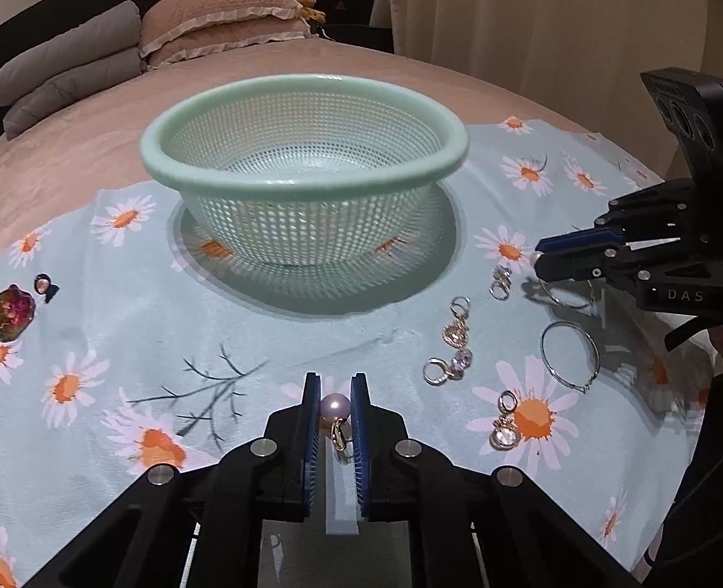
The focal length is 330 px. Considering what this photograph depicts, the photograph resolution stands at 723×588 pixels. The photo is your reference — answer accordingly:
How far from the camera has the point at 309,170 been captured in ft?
0.92

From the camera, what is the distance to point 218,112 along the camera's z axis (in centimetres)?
22.7

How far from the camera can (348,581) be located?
0.09 m

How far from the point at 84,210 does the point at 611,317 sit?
43.9 cm

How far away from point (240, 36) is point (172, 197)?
1240 millimetres

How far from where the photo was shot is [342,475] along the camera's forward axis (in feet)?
0.40

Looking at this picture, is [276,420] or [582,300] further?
[582,300]

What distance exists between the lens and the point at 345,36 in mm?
1319

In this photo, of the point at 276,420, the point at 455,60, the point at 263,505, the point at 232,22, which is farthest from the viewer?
the point at 455,60

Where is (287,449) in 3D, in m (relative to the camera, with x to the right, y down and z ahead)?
(-0.019, 0.041, 0.080)

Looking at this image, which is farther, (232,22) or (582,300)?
(232,22)

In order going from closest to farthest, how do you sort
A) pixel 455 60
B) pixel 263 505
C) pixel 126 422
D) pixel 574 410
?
pixel 263 505, pixel 126 422, pixel 574 410, pixel 455 60

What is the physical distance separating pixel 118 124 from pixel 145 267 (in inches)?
16.91

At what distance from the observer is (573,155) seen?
36.0cm

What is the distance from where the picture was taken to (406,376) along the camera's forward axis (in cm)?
15.6

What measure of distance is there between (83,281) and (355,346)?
19.1cm

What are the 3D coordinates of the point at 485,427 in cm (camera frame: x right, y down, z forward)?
(5.9, 6.1, 14.0)

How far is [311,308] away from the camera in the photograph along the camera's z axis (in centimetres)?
18.0

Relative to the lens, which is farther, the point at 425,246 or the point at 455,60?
the point at 455,60

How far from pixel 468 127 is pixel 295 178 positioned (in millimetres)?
337

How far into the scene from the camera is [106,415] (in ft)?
0.38

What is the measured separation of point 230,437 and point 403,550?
0.283 ft

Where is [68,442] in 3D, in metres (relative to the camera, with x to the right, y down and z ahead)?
(-0.139, 0.072, 0.101)
